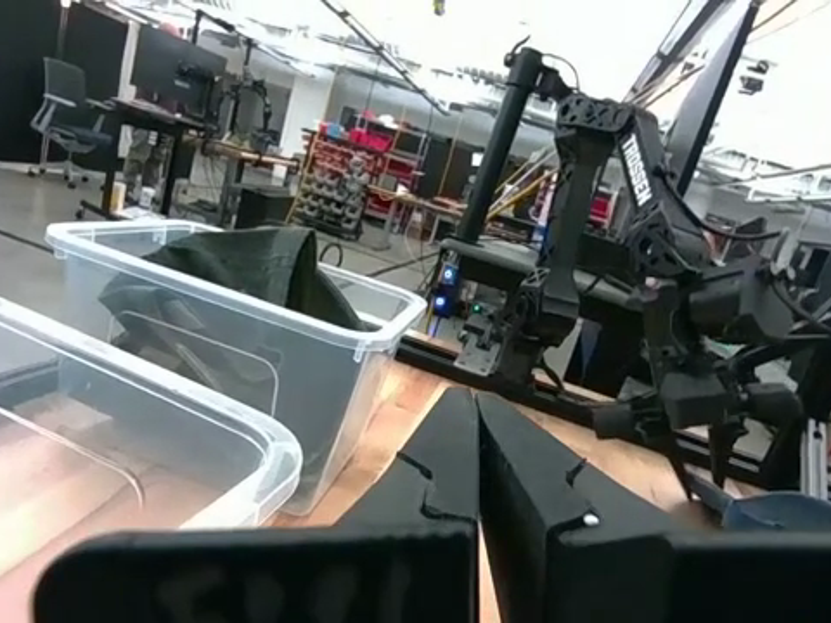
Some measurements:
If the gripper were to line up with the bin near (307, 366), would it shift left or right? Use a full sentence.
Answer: With respect to the fingers, the bin near (307, 366) is located on the left.
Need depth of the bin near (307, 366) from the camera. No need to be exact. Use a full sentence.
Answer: The camera sees the bin near (307, 366) at a depth of 39 cm.
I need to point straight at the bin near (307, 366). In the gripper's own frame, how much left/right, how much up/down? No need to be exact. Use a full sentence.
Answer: Aligning the claw with the bin near (307, 366) in the gripper frame takes 10 cm left and 11 cm down.
